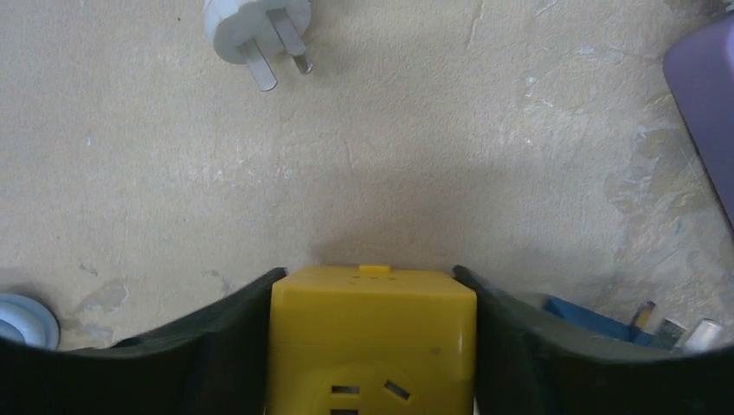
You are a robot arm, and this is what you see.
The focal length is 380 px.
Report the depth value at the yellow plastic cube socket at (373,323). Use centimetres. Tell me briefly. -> About 10.6 centimeters from the camera.
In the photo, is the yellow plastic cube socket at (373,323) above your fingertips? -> No.
